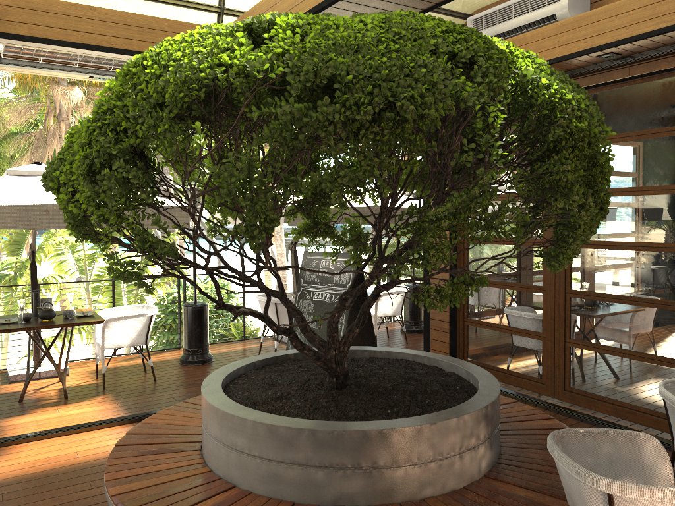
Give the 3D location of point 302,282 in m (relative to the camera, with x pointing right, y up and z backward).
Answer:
(-0.37, -0.42, -6.12)

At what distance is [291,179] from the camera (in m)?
1.81

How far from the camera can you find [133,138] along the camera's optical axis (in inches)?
80.9

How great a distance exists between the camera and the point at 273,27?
2.20 meters

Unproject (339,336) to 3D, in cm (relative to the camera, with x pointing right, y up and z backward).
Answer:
(2, -91, -562)

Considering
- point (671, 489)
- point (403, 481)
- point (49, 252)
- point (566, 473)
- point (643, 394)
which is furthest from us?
point (49, 252)

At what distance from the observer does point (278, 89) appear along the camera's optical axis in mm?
1978

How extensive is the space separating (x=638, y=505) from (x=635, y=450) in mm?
588

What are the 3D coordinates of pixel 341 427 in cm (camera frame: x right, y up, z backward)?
(2, -79, -248)

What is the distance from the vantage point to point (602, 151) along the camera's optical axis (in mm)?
2363

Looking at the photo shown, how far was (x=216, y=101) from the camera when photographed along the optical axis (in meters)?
2.12

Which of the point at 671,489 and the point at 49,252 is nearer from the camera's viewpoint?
the point at 671,489

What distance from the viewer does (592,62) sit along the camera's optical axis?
15.5ft

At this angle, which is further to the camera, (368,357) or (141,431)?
(368,357)

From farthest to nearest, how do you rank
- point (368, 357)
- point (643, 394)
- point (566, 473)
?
point (643, 394), point (368, 357), point (566, 473)

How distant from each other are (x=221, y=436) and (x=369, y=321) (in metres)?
3.27

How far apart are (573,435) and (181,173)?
8.94 ft

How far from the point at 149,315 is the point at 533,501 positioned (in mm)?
4630

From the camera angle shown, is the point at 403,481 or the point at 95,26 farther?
the point at 95,26

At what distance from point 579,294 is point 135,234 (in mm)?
4282

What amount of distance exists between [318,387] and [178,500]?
893mm

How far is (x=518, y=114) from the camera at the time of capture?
2263mm

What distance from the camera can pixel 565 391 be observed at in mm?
5373
